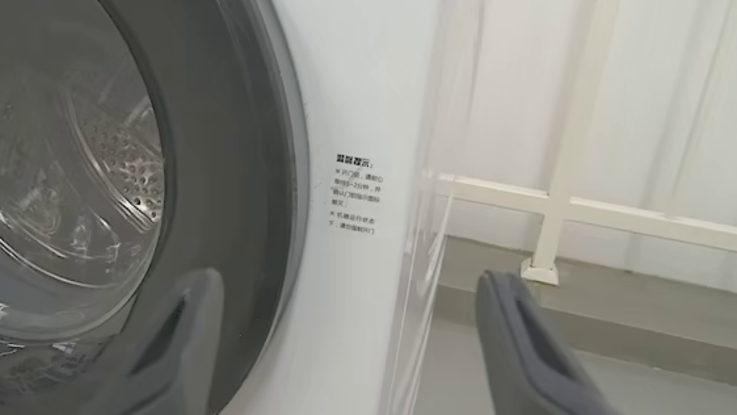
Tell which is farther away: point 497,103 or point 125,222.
point 497,103

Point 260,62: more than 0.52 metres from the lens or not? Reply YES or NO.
NO

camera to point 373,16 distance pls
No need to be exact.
about 0.36 metres

